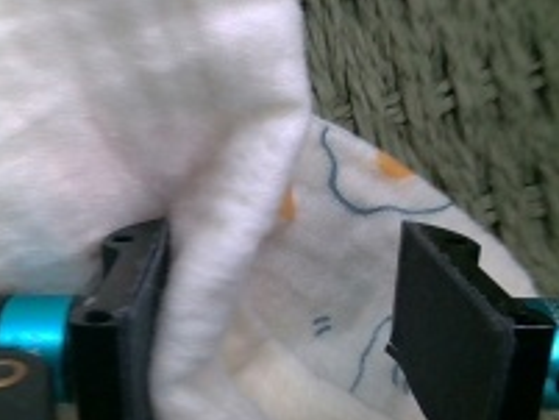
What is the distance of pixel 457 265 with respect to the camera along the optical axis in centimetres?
8.6

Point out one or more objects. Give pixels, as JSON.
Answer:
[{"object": "cloth", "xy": [23, 87]}]

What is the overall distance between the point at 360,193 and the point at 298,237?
1.7cm

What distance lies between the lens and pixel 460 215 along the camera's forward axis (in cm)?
12.2

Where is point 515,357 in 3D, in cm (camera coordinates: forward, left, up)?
(7.2, -2.7, -1.7)

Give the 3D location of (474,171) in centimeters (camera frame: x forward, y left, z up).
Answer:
(12.3, -3.8, 0.8)

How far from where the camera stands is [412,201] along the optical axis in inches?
4.69

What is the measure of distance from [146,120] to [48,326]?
34 millimetres

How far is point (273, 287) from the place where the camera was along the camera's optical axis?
0.326ft

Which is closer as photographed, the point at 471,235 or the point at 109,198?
the point at 109,198

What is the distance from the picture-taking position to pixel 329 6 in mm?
116

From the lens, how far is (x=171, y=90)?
0.090 meters

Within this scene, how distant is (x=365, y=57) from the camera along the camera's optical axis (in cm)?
11.8

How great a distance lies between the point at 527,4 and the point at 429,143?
3.3cm

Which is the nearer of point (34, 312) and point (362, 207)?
point (34, 312)

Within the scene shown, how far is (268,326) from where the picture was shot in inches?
3.81

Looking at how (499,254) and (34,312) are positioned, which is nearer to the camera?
(34,312)
